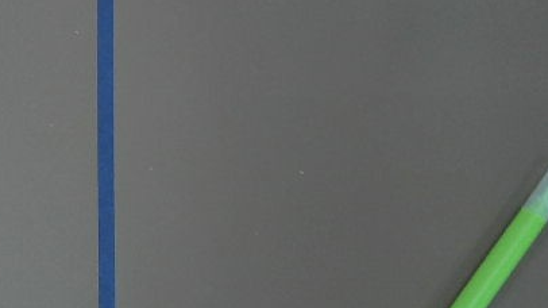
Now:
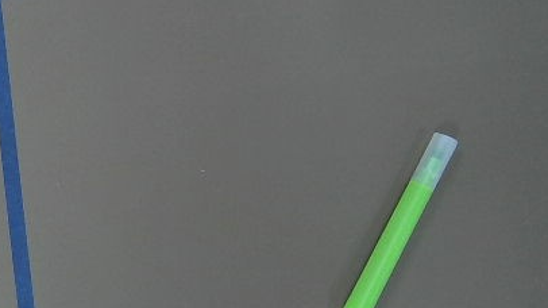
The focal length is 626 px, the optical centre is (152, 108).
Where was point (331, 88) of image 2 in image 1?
[448, 101]
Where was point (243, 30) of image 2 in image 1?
[362, 31]
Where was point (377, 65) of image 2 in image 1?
[501, 82]
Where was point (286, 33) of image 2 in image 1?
[407, 38]
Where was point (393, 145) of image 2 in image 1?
[508, 169]
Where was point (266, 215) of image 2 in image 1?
[363, 226]
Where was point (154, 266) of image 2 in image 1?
[241, 264]
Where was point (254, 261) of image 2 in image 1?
[345, 272]
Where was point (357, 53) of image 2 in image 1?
[480, 67]
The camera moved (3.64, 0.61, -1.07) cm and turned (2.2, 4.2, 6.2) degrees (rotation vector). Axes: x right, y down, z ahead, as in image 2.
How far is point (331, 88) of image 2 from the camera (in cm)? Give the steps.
Match in image 1: (448, 101)
Lens distortion: small
Without the rotation = (448, 101) rotated by (-2.2, -4.2, -6.2) degrees = (392, 96)
Shift in x = 392 − 331 = 61 px
Pixels from centre = 392 − 152 = 240 px
Depth = (focal length × move right − pixels from centre × move ahead) ÷ shift = (626 × 3.64 − 240 × (-1.07)) ÷ 61 = (2278.64 − (-256.8)) ÷ 61 = 2535.44 ÷ 61 = 41.6 cm
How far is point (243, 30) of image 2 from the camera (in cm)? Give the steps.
Match in image 1: (362, 31)
Lens distortion: small
Without the rotation = (362, 31) rotated by (-2.2, -4.2, -6.2) degrees = (303, 37)
Shift in x = 303 − 243 = 60 px
Pixels from centre = 303 − 152 = 151 px
Depth = (focal length × move right − pixels from centre × move ahead) ÷ shift = (626 × 3.64 − 151 × (-1.07)) ÷ 60 = (2278.64 − (-161.57)) ÷ 60 = 2440.21 ÷ 60 = 40.7 cm
